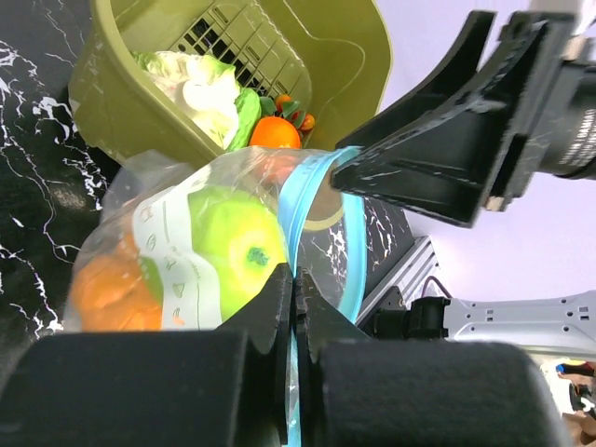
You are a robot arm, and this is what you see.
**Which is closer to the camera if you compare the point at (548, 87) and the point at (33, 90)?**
The point at (548, 87)

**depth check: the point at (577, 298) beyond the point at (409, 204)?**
Yes

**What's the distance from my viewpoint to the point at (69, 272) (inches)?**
~13.1 in

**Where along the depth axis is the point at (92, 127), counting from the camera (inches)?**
~12.9 in

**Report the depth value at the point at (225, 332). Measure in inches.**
~1.4 in

